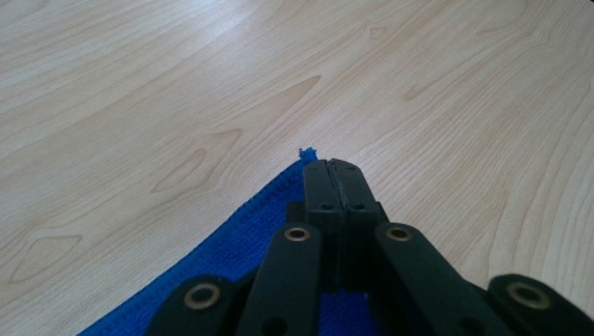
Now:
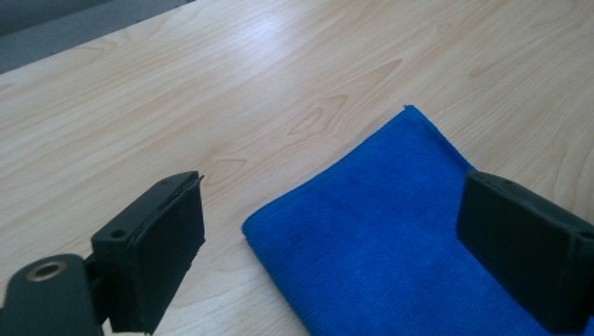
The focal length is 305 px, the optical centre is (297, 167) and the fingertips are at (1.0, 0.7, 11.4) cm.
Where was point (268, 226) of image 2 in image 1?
out of view
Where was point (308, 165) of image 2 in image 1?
[173, 241]
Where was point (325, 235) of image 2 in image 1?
out of view
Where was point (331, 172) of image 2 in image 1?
[186, 264]
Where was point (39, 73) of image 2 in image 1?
out of view
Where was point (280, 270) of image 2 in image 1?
out of view
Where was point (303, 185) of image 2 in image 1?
[149, 284]
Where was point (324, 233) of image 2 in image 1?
out of view
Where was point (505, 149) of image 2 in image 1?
[437, 201]
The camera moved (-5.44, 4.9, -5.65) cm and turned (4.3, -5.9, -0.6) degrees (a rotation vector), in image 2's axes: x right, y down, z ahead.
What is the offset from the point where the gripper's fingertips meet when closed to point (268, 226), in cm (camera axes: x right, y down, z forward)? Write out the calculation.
In image 1: out of view, so can't triangulate
Depth by eye ≈ 17.0 cm
Right of the camera = (x - centre x) × depth / focal length = (268 - 297) × 17.0 / 305 = -1.6 cm
Down from the camera = (y - centre y) × depth / focal length = (226 - 167) × 17.0 / 305 = 3.3 cm
From the fingertips = (right, down, depth) - fingertips = (-1.6, 3.3, 17.0) - (1.0, 0.7, 11.4) = (-2.6, 2.6, 5.6) cm
Between the fingers? no
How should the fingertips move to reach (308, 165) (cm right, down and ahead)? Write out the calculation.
In image 1: (173, 241)
Lens distortion: small
Corrected for the turn = (173, 241) rotated by (-4.3, 5.9, 0.6) degrees = (205, 261)
Parallax in x = 205 - 308 = -103 px
Pixels from centre = 205 - 297 = -92 px
Depth = (focal length × move right - pixels from centre × move ahead) / parallax = (305 × (-5.44) - (-92) × (-5.65)) / (-103) = (-1659.2 - 519.8) / (-103) = -2179 / (-103) = 21.2 cm
Right of the camera = (x - centre x) × depth / focal length = (308 - 297) × 21.2 / 305 = 0.8 cm
Down from the camera = (y - centre y) × depth / focal length = (165 - 167) × 21.2 / 305 = -0.1 cm
From the fingertips = (right, down, depth) - fingertips = (0.8, -0.1, 21.2) - (1.0, 0.7, 11.4) = (-0.2, -0.8, 9.8) cm
Between the fingers? no
